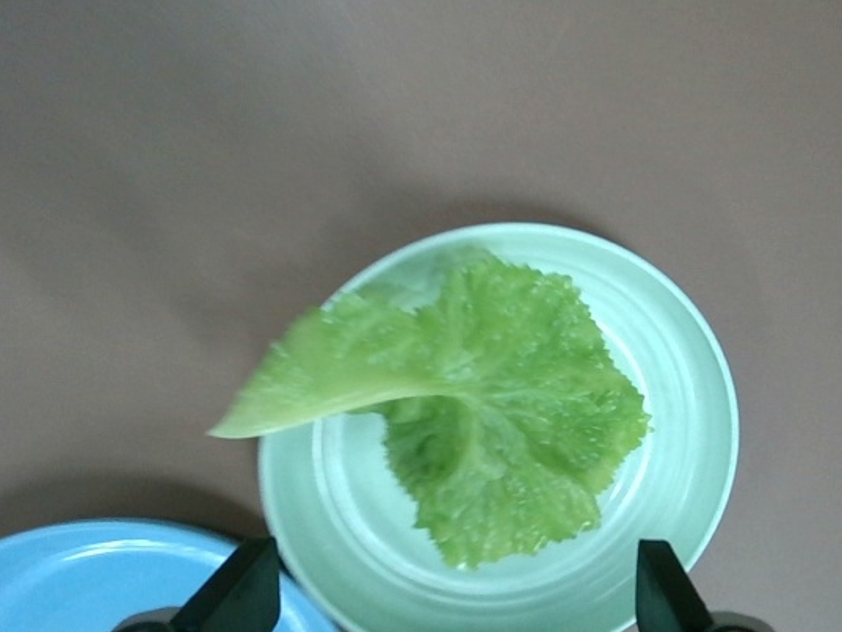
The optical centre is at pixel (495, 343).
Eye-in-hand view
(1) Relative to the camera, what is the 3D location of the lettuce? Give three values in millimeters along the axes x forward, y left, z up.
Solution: (248, -5, -24)
